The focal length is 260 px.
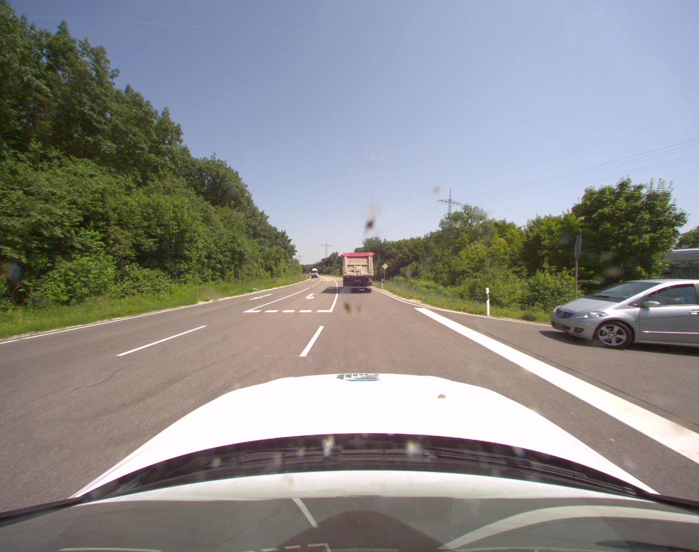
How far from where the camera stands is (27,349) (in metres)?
5.72

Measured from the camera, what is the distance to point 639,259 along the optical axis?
50.6ft

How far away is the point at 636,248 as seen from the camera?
48.8ft

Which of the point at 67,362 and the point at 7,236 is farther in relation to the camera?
the point at 7,236

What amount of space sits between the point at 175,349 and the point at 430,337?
19.2ft

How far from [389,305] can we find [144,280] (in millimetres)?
16254

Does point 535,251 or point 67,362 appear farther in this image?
point 535,251

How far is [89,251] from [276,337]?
542 inches

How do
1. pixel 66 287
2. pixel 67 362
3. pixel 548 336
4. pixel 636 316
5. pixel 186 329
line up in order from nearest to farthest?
pixel 67 362
pixel 636 316
pixel 548 336
pixel 186 329
pixel 66 287

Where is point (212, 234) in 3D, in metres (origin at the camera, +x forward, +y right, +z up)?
(25.78, -13.97, 3.85)

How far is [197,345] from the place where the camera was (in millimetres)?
5855

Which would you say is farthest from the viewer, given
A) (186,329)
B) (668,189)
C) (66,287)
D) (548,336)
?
(668,189)

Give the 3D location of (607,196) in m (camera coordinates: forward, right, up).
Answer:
(16.35, 15.80, 4.79)

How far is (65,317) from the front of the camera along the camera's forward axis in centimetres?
992

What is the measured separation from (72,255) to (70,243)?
28.1 inches

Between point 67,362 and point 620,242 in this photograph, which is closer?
point 67,362

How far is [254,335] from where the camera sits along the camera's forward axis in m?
6.94

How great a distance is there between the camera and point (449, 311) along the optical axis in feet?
36.5

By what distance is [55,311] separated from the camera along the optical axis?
10000 mm

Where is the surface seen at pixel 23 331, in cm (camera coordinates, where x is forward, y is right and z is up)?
(765, -967, -166)

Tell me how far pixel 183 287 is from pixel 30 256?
8.28 meters

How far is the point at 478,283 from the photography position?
1677 cm

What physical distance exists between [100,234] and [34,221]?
3.83 m
